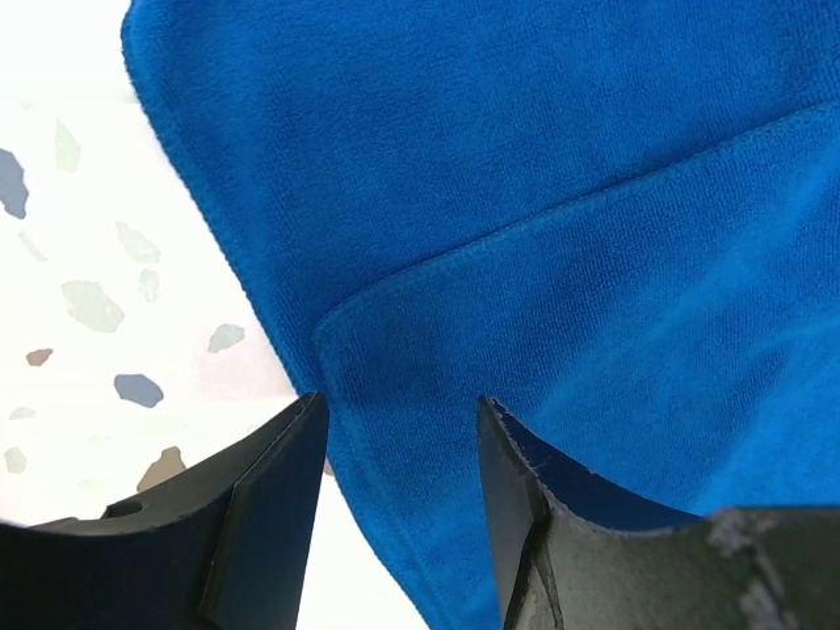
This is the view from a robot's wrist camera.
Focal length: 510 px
> Is the closest approach of the TCP's axis to the blue cloth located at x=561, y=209 within 30 mm? Reply YES or NO.
NO
> If I'm looking through this camera, how far away is the blue cloth in mm?
about 164 mm
